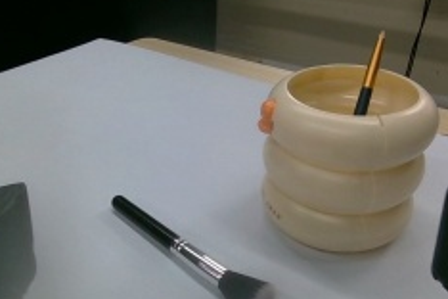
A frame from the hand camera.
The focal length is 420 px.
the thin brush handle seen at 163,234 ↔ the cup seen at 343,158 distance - 0.128 m.
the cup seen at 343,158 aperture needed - 0.094 m.
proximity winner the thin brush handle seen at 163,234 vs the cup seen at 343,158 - The cup.
